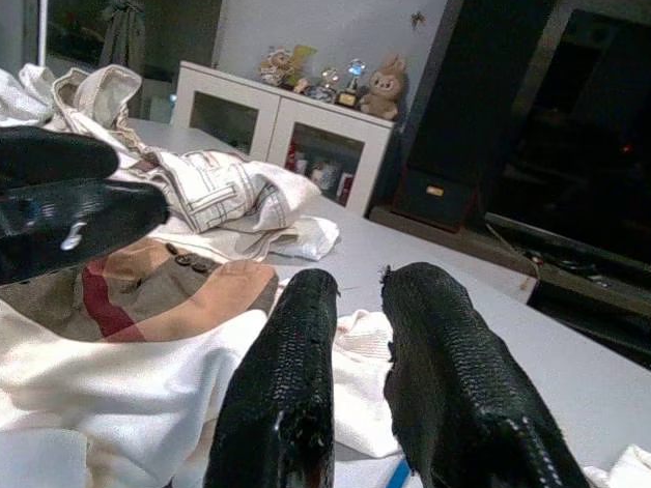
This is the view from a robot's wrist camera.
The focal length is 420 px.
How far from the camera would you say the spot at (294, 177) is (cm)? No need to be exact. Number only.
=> 54
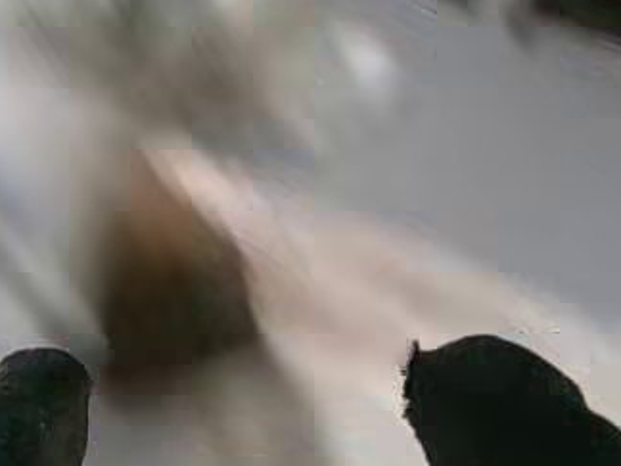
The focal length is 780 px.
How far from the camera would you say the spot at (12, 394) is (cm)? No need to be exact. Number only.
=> 8
